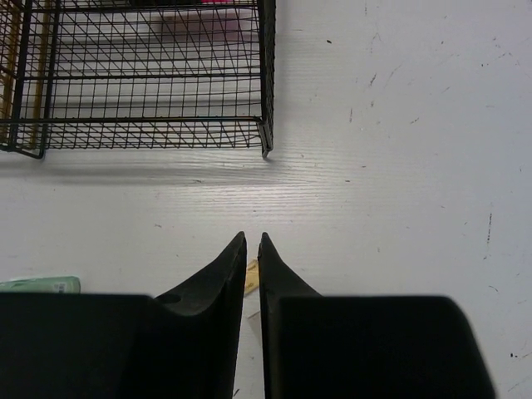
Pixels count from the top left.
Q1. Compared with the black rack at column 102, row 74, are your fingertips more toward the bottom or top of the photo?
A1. bottom

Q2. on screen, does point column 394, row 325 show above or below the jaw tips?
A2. below

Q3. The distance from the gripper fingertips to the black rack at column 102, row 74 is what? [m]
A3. 0.32

